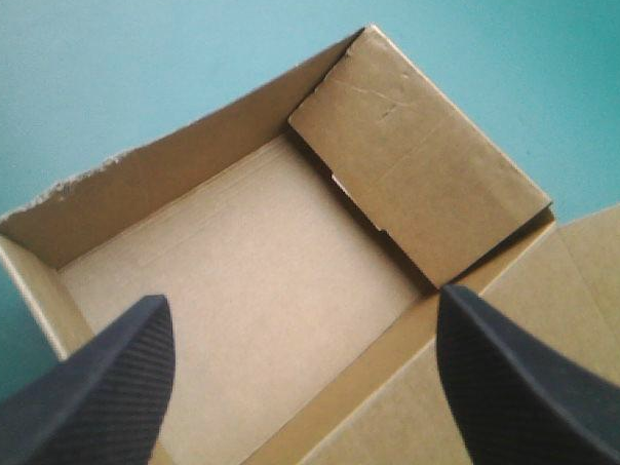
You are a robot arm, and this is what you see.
Query: Report the distance the box seen at 300,223 lies ahead of the fingertips along the gripper's heading. [inches] Tell me briefly.
Result: The approach-axis offset between the TCP and the box seen at 300,223 is 10.6 in.
